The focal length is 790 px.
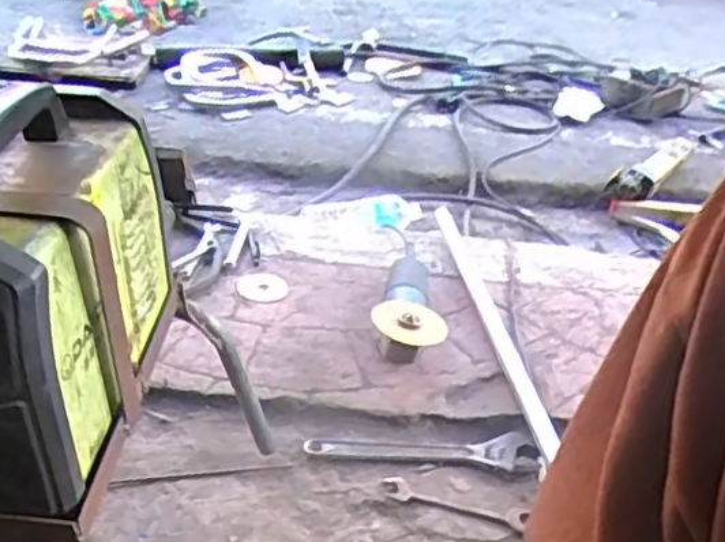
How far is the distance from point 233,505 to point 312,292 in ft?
1.42

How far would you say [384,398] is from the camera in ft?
3.37

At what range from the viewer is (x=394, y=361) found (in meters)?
1.08

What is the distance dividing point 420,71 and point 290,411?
1.62 metres

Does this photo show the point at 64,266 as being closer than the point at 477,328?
Yes

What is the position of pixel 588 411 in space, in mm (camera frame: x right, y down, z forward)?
(98, 62, 351)

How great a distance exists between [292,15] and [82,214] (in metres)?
2.45

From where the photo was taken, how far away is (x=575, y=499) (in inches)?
13.71

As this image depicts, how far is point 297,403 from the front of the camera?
995 millimetres

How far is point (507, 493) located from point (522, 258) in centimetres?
55.8

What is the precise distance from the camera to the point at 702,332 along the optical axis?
268 mm

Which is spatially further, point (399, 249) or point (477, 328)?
point (399, 249)

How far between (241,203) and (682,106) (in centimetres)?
132.4

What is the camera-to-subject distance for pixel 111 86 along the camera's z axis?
1916mm

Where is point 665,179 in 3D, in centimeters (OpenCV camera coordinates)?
(69.2, -20.3, 193.6)

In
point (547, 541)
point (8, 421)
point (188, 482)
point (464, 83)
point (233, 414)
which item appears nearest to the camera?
point (547, 541)

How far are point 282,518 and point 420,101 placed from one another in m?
1.56

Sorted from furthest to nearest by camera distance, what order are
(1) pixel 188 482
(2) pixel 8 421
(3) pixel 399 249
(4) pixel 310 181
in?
1. (4) pixel 310 181
2. (3) pixel 399 249
3. (1) pixel 188 482
4. (2) pixel 8 421

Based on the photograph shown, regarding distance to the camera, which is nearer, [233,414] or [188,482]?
[188,482]

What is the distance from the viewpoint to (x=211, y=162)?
1843 mm

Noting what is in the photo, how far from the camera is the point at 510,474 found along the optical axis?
0.95 metres

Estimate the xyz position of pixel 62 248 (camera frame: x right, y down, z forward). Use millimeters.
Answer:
(-185, -14, 478)

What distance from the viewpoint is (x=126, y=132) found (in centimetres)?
61.2
